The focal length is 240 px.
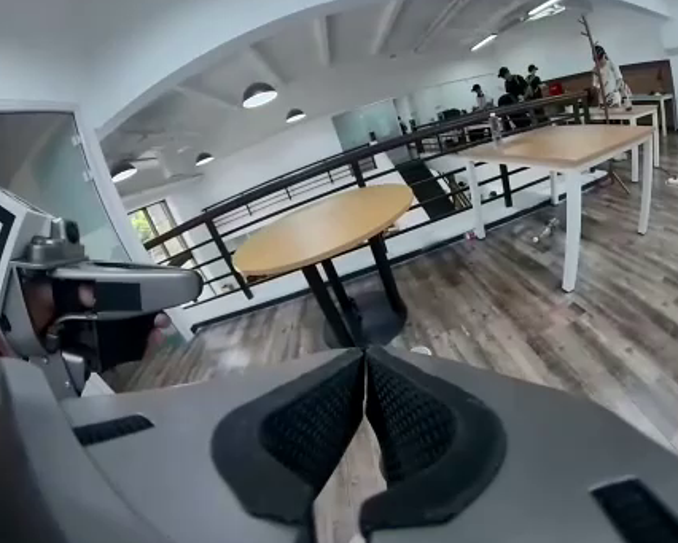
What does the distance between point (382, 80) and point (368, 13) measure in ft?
8.60

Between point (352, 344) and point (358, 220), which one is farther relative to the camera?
point (352, 344)

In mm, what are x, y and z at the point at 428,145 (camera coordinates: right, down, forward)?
(2533, -3539, 5899)

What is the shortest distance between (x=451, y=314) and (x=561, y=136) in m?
1.35

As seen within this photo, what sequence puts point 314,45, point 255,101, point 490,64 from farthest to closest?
1. point 490,64
2. point 314,45
3. point 255,101

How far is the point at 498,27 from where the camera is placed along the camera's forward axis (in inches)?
126.74

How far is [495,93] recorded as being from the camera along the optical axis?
5.17 metres

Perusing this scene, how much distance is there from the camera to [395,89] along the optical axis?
555.6 cm

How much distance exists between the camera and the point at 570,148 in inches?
29.83

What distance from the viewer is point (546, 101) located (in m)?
1.35

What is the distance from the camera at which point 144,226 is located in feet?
19.01

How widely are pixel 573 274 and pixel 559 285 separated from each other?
14.9cm

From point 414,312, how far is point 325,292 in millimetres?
602

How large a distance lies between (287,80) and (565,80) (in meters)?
6.99

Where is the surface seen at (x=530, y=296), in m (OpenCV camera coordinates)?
(1.065, 0.184, 1.122)

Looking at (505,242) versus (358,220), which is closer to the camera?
(358,220)

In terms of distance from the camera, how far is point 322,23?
2.98 meters

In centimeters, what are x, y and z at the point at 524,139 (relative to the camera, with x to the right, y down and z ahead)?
(127.4, -87.3, 120.0)

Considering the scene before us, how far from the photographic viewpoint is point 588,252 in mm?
1097

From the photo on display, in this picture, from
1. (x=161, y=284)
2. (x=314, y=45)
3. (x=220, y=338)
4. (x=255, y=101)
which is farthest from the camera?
(x=314, y=45)

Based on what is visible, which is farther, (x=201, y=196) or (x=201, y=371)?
(x=201, y=196)

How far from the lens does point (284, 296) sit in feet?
7.09

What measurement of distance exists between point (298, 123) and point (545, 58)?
6.72 meters
